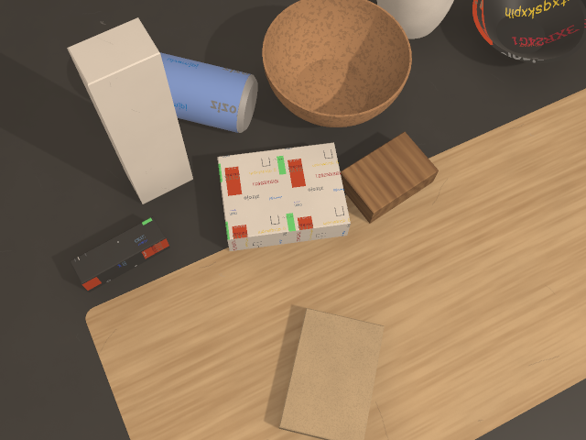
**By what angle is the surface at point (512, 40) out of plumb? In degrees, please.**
90

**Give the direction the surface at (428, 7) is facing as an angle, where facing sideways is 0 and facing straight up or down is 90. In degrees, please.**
1

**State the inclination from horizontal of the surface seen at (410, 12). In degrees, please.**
87

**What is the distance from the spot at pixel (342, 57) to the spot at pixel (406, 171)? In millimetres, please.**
140

